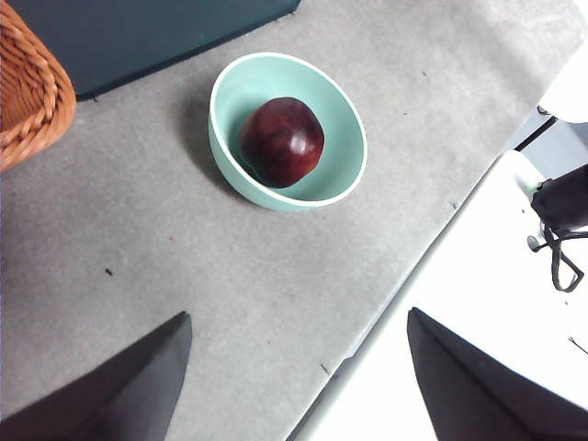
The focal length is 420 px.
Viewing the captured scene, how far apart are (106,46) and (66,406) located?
11.59 inches

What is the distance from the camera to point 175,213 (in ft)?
0.950

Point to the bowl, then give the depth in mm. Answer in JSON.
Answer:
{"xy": [342, 184], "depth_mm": 307}

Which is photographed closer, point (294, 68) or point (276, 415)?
point (276, 415)

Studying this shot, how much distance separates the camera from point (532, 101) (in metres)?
0.566

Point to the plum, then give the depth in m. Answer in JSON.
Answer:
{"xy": [282, 141], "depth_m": 0.283}

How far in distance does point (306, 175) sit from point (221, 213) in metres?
0.069

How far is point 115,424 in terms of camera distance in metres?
0.082

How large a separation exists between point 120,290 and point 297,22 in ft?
0.992

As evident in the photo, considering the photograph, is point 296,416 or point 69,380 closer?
point 69,380

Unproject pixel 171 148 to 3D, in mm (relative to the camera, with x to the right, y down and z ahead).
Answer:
(-94, -53, 304)

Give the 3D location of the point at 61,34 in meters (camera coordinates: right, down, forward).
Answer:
(-0.166, -0.130, 0.290)

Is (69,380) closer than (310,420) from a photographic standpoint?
Yes

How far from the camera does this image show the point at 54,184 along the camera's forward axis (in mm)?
260

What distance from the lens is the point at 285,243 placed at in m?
0.321

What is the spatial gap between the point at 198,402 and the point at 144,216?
0.124 m

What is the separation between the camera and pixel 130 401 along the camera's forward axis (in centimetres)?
8.7

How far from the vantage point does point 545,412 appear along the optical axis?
0.071 meters

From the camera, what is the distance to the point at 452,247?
1.308 feet
